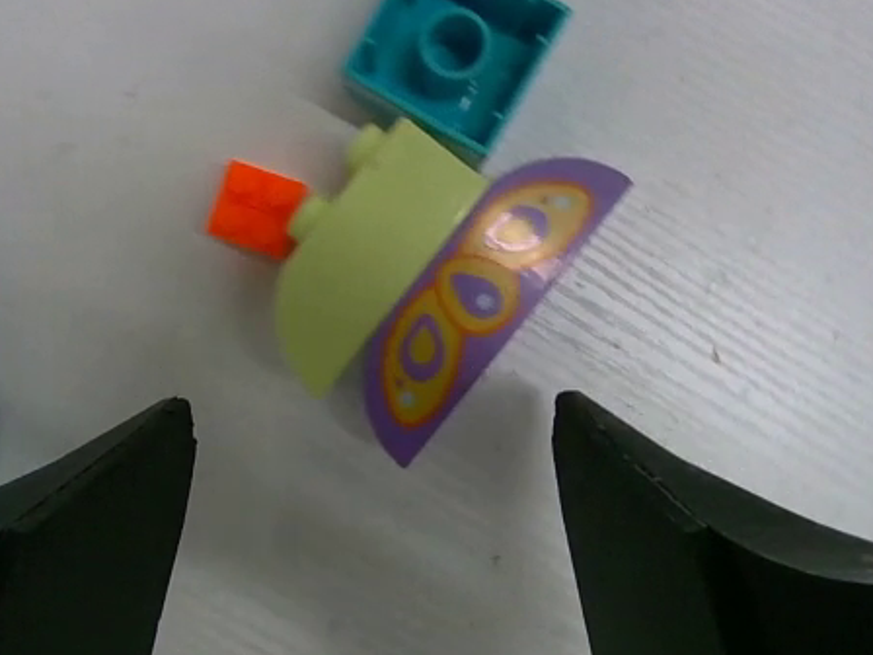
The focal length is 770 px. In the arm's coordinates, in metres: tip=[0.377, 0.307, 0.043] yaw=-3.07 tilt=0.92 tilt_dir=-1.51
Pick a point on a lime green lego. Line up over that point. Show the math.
Lime green lego: pixel (367, 242)
Going straight down, the gripper lands at: (372, 411)
Gap right in the image ≈ 0.000 m
Gap up in the image ≈ 0.030 m
Image right, in the arm's axes = (cos(yaw), sin(yaw)) = (cos(-3.07), sin(-3.07)) = (-0.997, -0.072)
Image up, in the arm's axes = (-sin(yaw), cos(yaw)) = (0.072, -0.997)
Move = gap right * image right + gap up * image up = 0.000 * (-0.997, -0.072) + 0.030 * (0.072, -0.997) = (0.002, -0.030) m
New position = tip + move = (0.377, 0.307) + (0.002, -0.030) = (0.379, 0.277) m
Length of the move = sqrt(0.002^2 + (-0.030)^2) = 0.030 m
Lined up already (within 0.02 m)? 0.030 >= 0.02, so no
